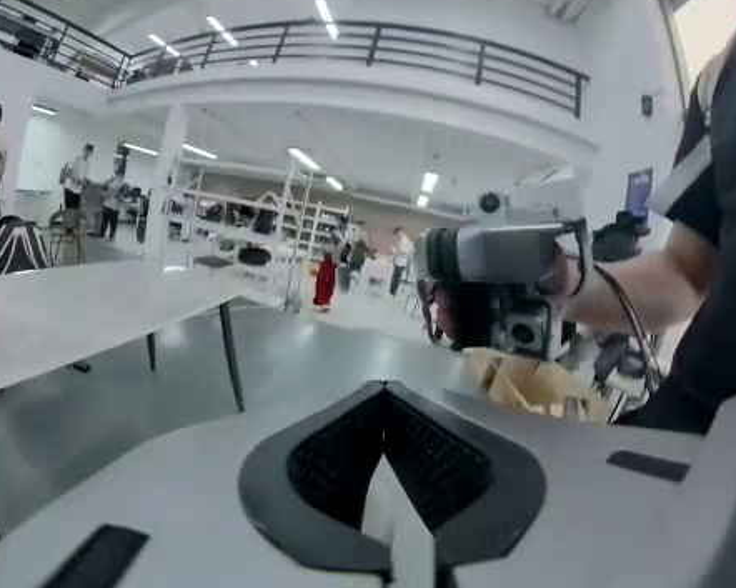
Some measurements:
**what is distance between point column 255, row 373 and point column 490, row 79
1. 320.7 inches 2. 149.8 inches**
2

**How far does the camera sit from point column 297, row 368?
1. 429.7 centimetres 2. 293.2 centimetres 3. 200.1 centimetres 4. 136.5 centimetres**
3

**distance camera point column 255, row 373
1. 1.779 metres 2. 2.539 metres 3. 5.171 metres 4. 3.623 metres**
1

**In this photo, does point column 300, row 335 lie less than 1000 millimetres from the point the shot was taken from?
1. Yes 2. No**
2

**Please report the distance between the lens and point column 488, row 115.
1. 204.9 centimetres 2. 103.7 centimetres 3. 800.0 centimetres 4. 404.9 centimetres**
1

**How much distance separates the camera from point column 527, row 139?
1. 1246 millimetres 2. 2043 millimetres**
2

